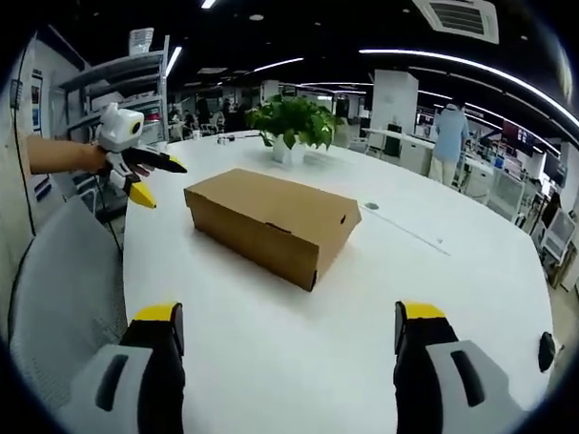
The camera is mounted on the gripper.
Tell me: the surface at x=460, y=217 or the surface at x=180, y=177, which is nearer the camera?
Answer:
That would be the surface at x=460, y=217.
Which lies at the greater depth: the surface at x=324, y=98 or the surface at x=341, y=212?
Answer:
The surface at x=324, y=98, it's more distant.
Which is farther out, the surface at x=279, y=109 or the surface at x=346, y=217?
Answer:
The surface at x=279, y=109 is more distant.
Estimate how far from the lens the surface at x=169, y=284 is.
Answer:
The camera is 26.9 cm from the surface at x=169, y=284.
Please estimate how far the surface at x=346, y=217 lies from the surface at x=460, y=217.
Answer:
Somewhere around 52.5 cm.
